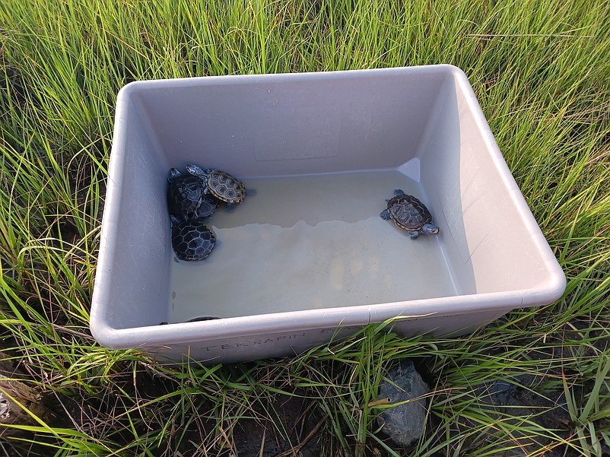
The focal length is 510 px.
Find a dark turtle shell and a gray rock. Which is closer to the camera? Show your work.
Dark turtle shell: at (184, 193), depth ≈ 94.4 cm
Gray rock: at (407, 412), depth ≈ 76.6 cm
Depths: 76.6 < 94.4
Answer: gray rock
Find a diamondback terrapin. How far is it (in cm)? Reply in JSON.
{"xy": [219, 184], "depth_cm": 97.2}
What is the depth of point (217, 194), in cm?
97.5
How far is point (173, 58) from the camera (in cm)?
104.3
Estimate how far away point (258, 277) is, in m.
0.946
